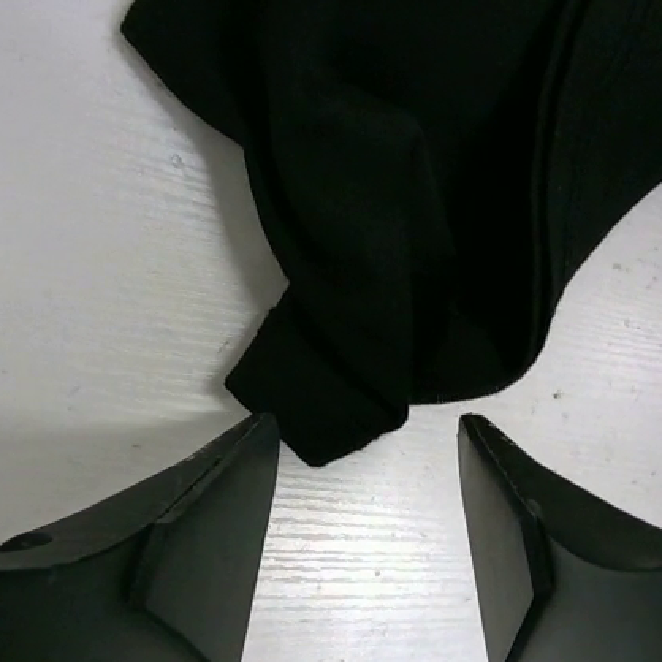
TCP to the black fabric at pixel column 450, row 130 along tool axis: 0.07 meters
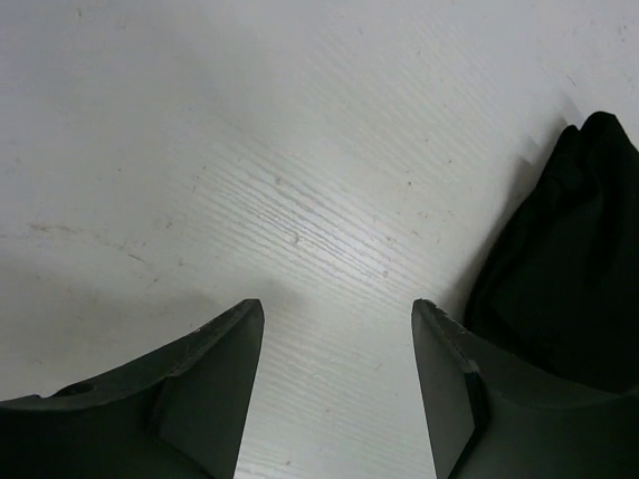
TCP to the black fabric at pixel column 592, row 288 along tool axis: 0.08 meters
